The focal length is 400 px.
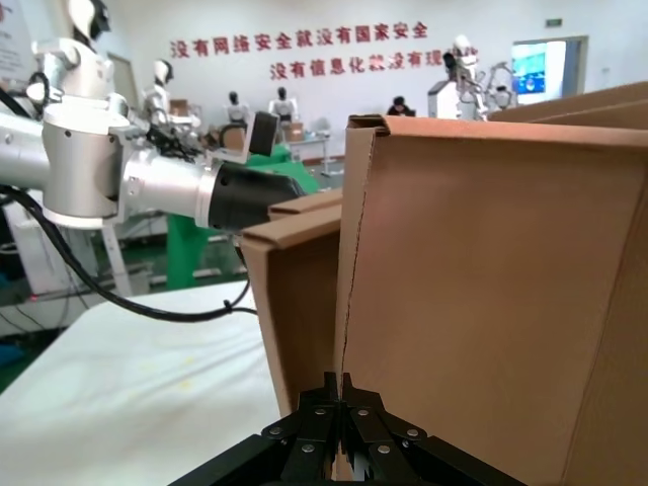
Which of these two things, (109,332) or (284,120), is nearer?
(109,332)

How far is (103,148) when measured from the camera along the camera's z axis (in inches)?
15.34

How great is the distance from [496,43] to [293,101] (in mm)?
2817

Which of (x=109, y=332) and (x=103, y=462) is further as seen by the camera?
(x=109, y=332)

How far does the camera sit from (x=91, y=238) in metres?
2.363

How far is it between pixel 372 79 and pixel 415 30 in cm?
81.9

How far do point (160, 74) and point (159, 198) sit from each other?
3.265 metres

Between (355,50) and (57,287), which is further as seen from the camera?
(355,50)

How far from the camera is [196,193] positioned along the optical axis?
15.83 inches

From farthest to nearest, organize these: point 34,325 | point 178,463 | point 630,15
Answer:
point 630,15 > point 34,325 > point 178,463

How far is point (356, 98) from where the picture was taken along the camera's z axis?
5523mm

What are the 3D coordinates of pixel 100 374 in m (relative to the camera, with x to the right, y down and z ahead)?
(-0.308, 0.176, 0.537)

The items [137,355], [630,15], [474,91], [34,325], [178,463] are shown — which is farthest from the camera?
[630,15]

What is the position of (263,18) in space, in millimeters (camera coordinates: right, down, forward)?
(-836, -3038, 5276)

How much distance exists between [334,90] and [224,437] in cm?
561.7

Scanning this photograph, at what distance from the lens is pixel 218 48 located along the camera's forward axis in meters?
5.413

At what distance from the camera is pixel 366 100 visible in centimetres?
552.0

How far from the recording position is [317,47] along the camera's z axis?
17.556ft

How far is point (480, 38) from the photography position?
5184mm

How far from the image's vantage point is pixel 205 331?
2.061 feet

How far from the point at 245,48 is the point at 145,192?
18.818 feet

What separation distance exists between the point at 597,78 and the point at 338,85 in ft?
11.364

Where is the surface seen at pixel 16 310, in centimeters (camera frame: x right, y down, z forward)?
(-160.8, 33.8, 203.7)
